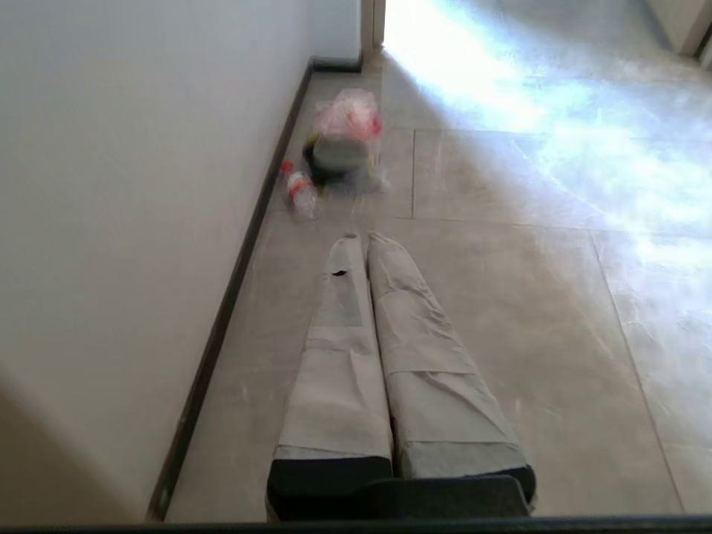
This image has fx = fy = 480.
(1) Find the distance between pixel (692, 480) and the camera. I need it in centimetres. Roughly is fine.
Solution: 77 centimetres.
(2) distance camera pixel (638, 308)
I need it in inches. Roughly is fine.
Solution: Roughly 39 inches.
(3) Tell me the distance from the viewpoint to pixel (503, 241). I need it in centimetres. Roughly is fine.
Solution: Maybe 113 centimetres.
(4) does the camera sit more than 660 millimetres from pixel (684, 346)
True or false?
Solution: true
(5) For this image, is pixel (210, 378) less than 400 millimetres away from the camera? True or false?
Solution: false
